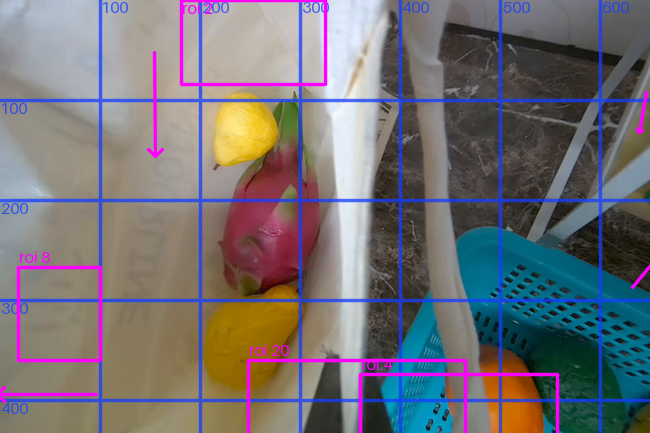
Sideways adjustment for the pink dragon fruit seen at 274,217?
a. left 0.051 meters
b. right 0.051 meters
a
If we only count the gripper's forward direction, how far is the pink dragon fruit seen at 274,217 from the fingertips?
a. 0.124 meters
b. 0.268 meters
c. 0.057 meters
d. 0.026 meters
a
